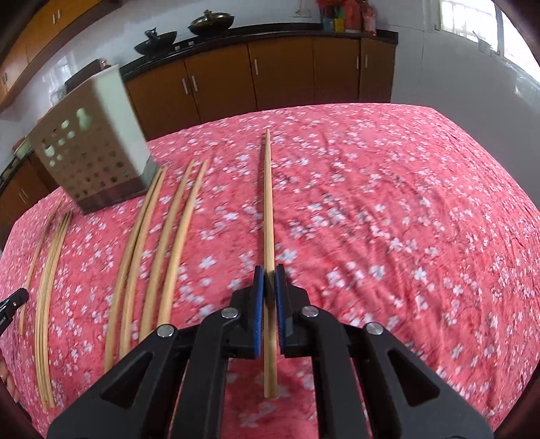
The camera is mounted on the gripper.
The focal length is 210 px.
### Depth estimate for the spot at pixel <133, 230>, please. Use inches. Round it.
about 6 in

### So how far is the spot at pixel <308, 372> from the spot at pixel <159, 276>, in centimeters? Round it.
about 12 cm

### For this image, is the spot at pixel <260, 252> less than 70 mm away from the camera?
no

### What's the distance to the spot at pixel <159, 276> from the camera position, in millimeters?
about 131 mm

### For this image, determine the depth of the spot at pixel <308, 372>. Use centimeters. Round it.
about 9 cm

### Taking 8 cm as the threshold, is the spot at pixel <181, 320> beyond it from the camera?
yes

